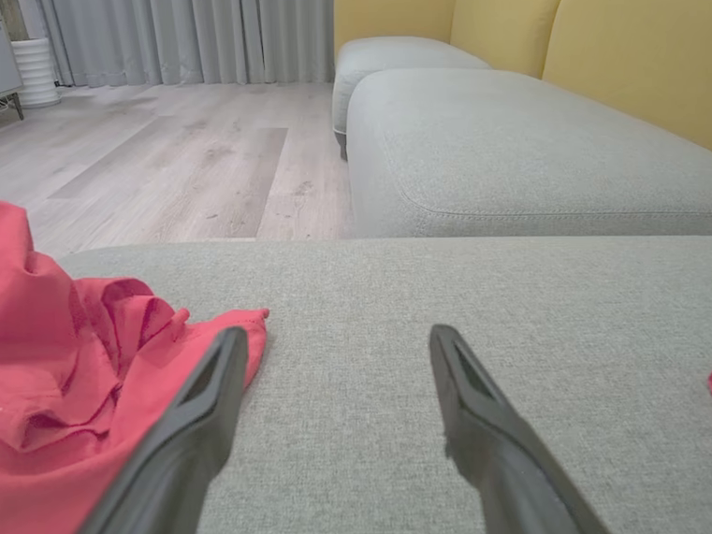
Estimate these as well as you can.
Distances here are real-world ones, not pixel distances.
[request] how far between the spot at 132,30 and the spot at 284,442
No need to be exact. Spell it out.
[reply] one hundred fifty-two inches
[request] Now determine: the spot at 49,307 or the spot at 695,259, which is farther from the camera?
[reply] the spot at 695,259
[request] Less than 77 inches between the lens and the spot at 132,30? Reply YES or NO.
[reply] NO
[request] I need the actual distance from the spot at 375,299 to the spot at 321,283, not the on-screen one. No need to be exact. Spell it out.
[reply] two inches
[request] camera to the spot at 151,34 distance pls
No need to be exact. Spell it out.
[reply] one hundred twenty-nine inches
